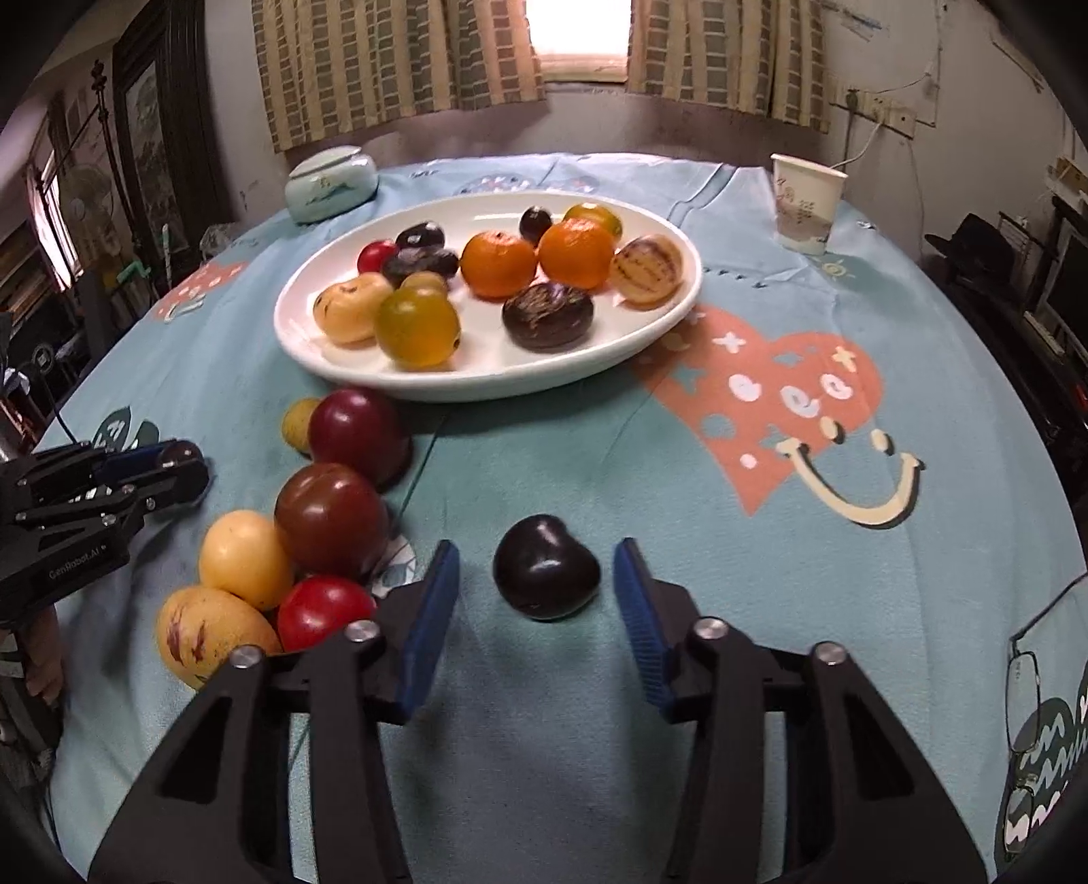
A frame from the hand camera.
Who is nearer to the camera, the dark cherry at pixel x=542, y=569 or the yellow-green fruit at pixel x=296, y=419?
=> The dark cherry, it seems.
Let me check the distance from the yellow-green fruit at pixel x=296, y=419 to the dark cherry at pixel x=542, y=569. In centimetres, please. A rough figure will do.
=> Close to 13 centimetres.
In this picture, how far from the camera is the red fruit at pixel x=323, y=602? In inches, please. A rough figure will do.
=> Roughly 4 inches from the viewpoint.
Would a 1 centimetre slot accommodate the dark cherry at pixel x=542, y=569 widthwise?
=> No
